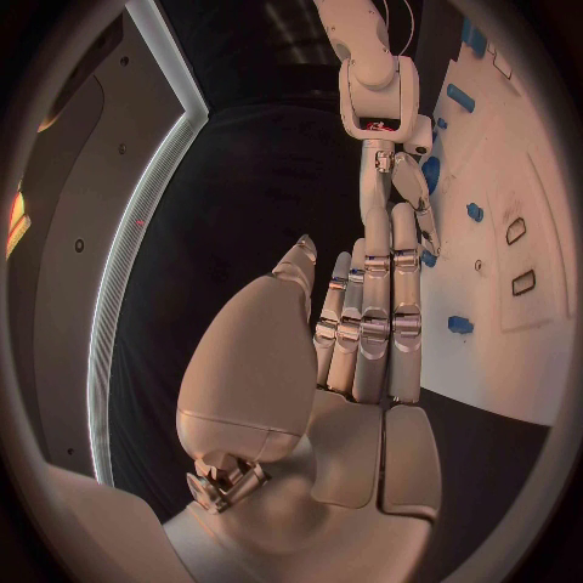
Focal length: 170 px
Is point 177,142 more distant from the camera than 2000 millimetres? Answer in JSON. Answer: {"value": false}
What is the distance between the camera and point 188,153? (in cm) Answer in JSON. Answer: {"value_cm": 97.2}
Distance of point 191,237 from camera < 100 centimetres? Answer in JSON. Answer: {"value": true}
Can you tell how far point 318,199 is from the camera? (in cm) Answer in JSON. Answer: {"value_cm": 67.9}
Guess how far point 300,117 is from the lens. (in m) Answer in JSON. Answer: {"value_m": 0.816}
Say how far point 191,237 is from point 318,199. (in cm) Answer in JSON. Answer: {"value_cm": 66.2}
